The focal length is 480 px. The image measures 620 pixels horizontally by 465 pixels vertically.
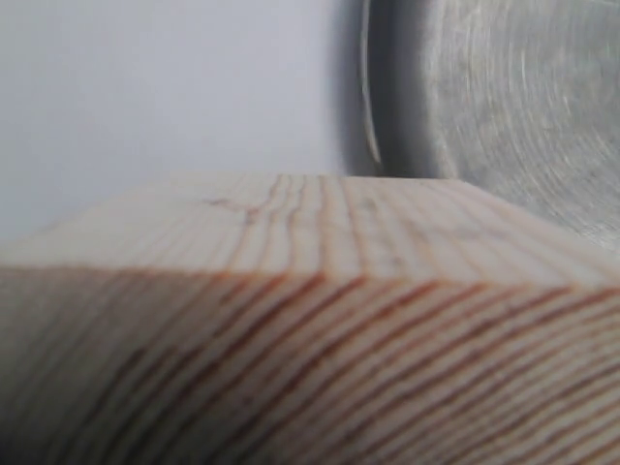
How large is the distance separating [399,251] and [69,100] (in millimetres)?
151

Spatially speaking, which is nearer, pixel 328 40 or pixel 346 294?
pixel 346 294

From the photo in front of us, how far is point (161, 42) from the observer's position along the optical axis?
16.5cm

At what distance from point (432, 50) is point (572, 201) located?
0.073 m

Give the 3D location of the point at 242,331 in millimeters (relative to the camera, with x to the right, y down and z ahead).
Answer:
(-8, 14, 55)

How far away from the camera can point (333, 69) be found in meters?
0.165

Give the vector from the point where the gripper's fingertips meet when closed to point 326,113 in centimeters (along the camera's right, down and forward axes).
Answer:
(0.5, -6.6, 4.9)

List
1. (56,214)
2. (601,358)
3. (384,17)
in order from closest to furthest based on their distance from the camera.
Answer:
(601,358) < (384,17) < (56,214)

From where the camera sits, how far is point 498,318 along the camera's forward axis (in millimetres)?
53

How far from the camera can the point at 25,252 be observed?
0.060 metres

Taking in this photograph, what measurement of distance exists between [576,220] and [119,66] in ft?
0.559

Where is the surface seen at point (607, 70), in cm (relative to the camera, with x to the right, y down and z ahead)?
(10.2, -4.8, 16.3)

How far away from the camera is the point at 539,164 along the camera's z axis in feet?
0.552

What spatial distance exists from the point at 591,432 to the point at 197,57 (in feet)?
0.502

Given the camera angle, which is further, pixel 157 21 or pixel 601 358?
pixel 157 21

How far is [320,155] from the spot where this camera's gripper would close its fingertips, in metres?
0.074

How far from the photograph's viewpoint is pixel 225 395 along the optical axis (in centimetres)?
5.5

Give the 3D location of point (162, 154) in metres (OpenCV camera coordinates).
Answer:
(-0.053, -0.021, 0.174)

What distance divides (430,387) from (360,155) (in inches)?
4.90

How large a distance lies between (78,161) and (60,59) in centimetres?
3.5

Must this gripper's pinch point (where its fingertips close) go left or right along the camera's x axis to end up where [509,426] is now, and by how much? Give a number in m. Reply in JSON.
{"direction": "right", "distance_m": 0.021}

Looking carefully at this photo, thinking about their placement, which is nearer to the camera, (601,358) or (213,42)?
(601,358)

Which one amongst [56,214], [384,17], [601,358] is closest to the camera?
[601,358]

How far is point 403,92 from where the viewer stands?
0.160 m

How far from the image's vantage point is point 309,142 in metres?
0.172

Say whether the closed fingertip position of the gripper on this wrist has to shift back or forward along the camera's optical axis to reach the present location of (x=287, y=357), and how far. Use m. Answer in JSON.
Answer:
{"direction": "back", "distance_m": 0.065}

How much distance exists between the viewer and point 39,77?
0.169 metres
